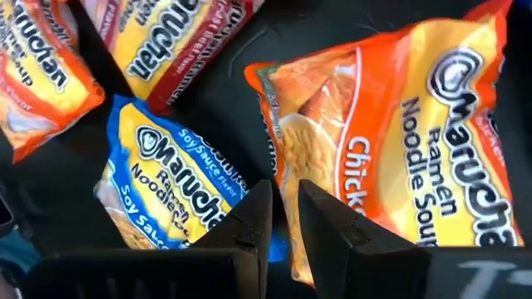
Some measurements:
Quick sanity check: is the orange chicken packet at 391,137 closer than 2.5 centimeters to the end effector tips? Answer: No.
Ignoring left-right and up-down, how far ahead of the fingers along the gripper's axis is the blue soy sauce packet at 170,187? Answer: 5.0 centimeters.
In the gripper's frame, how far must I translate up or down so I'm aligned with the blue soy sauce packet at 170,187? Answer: 2.3 centimeters down.
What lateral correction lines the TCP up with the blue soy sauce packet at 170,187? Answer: 6.7 centimeters left.
